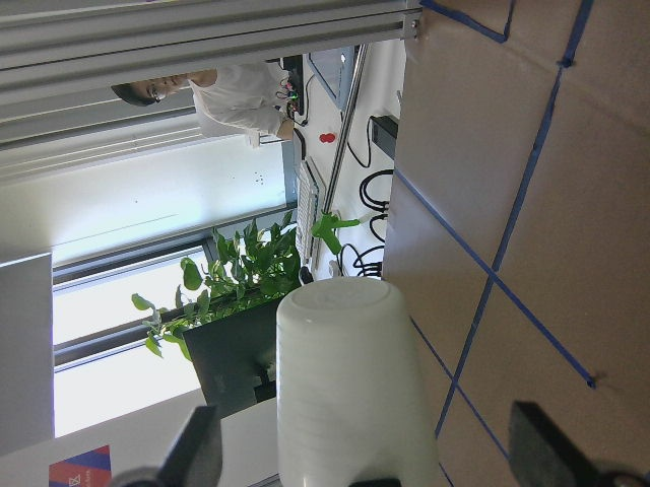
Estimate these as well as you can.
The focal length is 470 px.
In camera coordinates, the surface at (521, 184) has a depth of 18.7 inches.
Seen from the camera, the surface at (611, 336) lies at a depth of 16.6 inches.
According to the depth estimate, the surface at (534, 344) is 20.6 inches from the camera.
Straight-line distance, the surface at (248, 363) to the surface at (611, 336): 35.3 inches.
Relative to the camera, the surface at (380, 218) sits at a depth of 34.6 inches.
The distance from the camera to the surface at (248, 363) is 45.9 inches.
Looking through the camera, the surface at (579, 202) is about 16.3 inches away.
